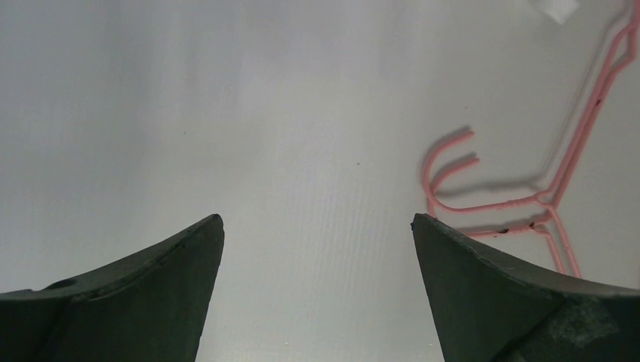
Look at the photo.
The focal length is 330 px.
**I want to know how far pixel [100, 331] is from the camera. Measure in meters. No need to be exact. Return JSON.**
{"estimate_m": 0.07}

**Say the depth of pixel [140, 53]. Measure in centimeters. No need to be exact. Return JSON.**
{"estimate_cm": 19}

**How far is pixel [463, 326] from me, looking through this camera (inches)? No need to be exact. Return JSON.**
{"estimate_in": 4}

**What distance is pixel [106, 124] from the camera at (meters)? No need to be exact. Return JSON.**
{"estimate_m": 0.19}

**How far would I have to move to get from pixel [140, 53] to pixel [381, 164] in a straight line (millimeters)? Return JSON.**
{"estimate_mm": 167}

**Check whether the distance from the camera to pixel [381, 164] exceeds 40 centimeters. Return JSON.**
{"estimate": false}

